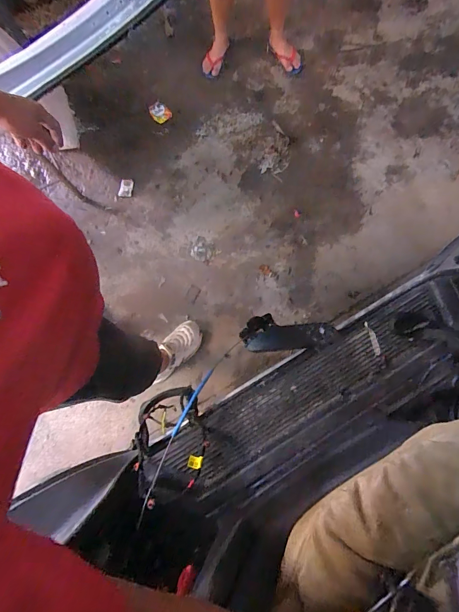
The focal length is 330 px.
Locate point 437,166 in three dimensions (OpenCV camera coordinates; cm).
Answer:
(100.9, -67.4, 149.9)

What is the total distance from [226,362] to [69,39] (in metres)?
1.16

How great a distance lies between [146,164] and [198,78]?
524 millimetres

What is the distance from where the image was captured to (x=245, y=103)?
158.0cm

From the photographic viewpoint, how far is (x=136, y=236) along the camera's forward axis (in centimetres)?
153.5

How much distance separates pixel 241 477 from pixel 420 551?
463mm

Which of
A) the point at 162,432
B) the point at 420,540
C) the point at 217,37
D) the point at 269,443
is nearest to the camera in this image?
the point at 420,540

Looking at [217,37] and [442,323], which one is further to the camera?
[217,37]

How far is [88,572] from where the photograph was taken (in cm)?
28.9

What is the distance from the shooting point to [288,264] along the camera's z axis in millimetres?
1473

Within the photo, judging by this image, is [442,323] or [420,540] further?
[442,323]

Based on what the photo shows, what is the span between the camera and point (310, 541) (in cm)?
52.1

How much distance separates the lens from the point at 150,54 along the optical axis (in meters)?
1.63

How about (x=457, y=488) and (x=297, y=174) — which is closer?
(x=457, y=488)

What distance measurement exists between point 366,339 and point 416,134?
120.5 cm

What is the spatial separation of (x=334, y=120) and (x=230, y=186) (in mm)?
623

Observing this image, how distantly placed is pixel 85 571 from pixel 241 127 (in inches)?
67.10

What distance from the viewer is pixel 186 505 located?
850 mm

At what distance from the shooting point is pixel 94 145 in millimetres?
1668

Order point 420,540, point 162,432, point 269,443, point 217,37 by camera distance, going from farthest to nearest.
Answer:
point 217,37, point 162,432, point 269,443, point 420,540

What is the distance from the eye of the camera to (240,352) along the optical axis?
141.5cm

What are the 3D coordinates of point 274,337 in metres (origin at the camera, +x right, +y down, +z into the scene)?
(0.152, 0.101, 1.108)

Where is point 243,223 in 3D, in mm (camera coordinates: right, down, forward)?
(65, -386, 1504)
